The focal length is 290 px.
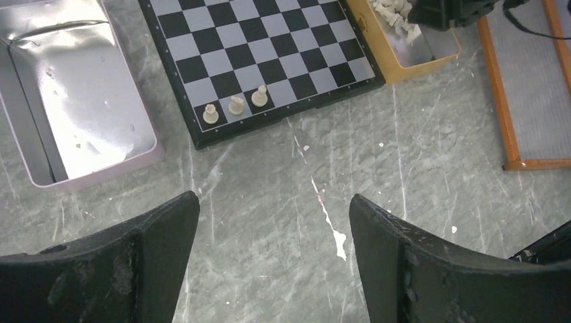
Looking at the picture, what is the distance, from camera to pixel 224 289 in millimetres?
327

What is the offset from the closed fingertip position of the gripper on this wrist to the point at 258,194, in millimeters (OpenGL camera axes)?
(-26, -21, -210)

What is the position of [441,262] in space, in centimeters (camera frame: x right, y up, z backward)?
(3.5, -2.2, -6.4)

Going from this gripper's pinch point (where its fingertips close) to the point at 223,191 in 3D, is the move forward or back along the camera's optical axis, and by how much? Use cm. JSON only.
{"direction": "forward", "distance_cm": 20.0}

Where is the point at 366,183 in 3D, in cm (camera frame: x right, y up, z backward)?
(11.2, -2.7, -39.6)

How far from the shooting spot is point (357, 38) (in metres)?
0.426

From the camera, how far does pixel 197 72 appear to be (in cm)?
35.6

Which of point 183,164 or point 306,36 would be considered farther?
point 306,36

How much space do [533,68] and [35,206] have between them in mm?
769

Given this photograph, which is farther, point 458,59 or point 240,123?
point 458,59

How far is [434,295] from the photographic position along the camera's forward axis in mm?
65

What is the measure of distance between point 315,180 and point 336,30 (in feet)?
0.721

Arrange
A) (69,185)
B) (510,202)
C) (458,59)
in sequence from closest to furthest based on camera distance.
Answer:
(69,185) < (510,202) < (458,59)

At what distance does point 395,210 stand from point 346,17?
290 mm

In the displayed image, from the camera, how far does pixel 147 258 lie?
9.4cm

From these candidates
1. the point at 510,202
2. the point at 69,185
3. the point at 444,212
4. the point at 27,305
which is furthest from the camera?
the point at 510,202

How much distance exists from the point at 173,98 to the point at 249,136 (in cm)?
10.4

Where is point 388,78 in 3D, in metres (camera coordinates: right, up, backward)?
(0.151, 0.124, -0.422)

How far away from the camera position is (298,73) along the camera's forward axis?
388 millimetres

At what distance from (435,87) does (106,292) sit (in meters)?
0.505

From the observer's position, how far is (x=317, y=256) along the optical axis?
360 millimetres

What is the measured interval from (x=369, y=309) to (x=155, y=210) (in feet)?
0.304

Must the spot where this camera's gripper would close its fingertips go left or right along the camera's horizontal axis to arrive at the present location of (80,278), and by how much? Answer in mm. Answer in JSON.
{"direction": "left", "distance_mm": 39}

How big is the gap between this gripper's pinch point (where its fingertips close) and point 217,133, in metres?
0.217

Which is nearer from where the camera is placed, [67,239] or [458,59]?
[67,239]

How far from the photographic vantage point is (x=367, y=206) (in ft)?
0.391

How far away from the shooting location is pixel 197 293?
32.0 cm
